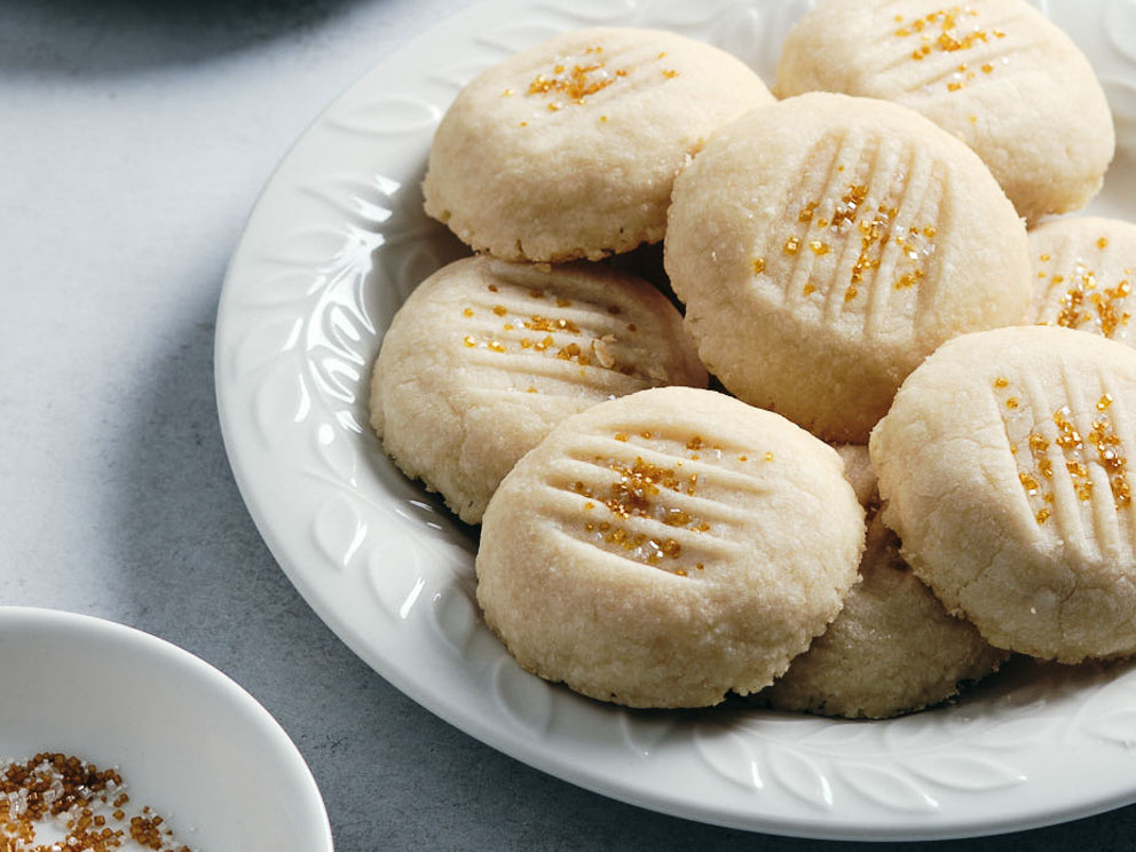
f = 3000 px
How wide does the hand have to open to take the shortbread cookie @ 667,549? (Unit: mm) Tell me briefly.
Roughly 52 mm.
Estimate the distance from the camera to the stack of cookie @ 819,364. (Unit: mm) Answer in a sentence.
It's roughly 419 mm from the lens.
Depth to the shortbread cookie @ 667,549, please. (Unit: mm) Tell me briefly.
About 398 mm from the camera.
